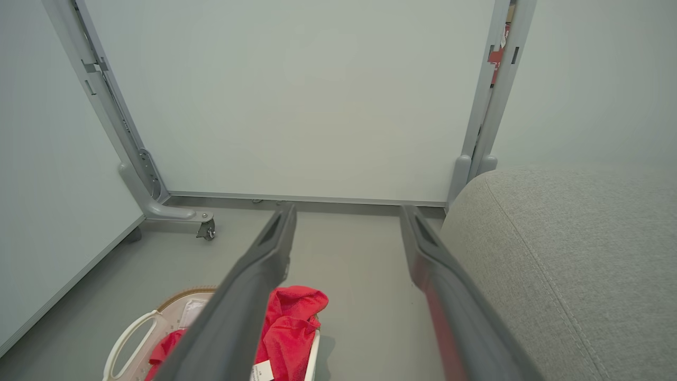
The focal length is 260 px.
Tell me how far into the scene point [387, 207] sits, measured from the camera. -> 89.8 cm
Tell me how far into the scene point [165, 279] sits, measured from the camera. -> 68.5 cm
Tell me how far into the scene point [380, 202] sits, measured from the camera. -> 82.0 cm
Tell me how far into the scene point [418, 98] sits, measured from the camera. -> 64.2 cm
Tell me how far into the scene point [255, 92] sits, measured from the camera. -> 68.1 cm
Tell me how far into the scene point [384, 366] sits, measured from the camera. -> 49.1 cm
